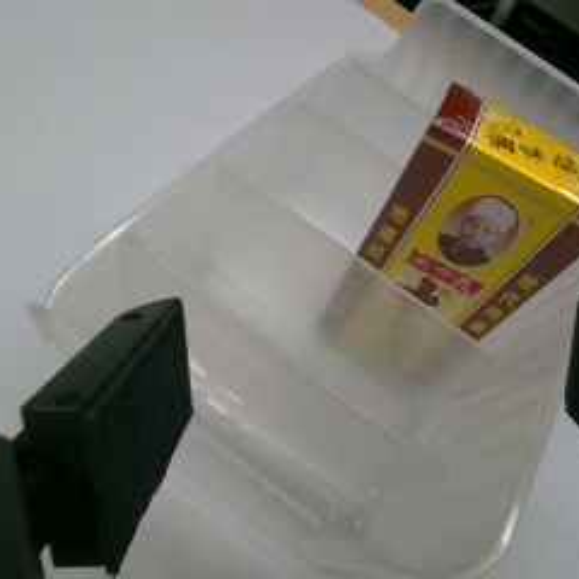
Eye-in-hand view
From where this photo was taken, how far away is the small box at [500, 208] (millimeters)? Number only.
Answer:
157
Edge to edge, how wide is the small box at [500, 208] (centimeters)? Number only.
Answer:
5.8
